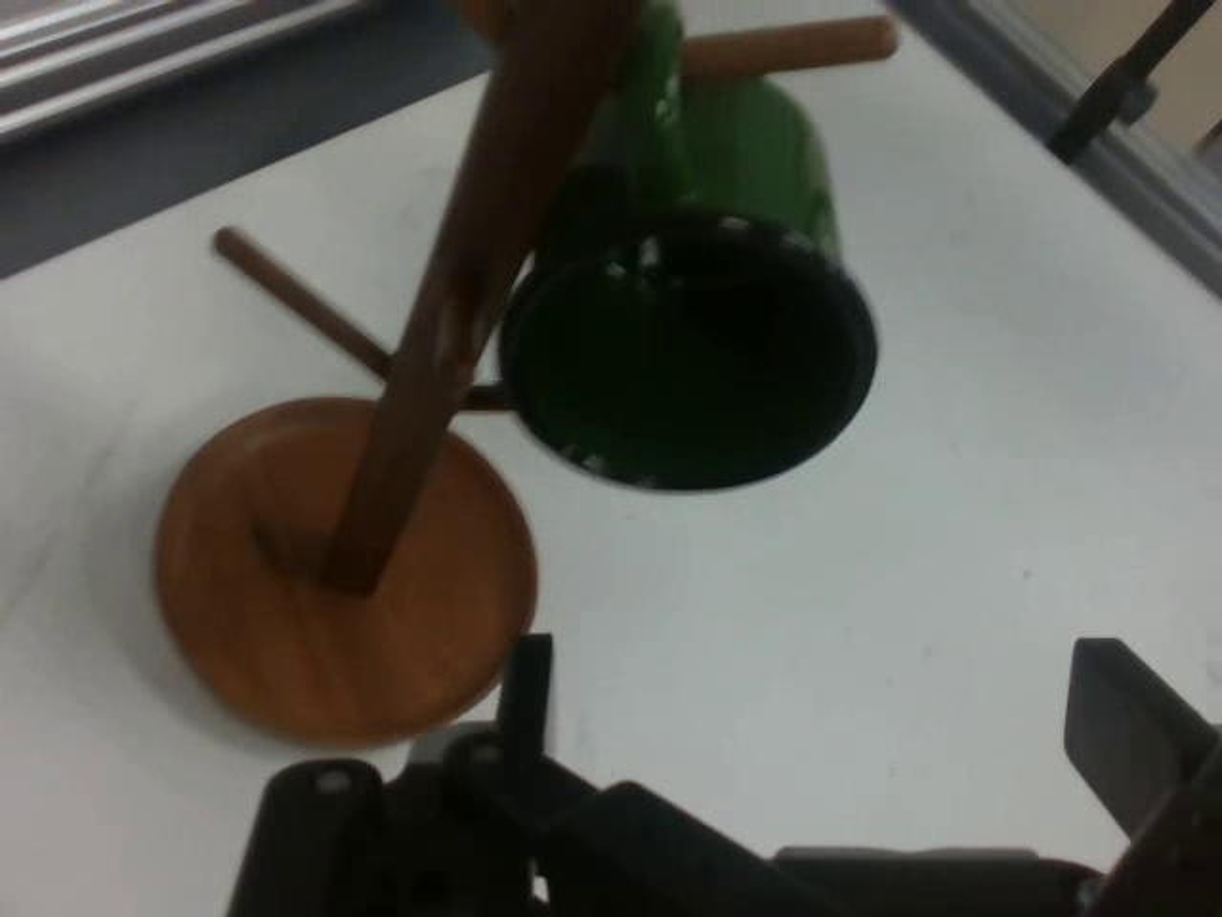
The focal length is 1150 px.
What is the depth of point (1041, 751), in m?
0.535
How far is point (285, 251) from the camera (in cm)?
53.1
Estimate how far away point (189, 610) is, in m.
0.422
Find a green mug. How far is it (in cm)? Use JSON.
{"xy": [690, 344], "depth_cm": 32.9}
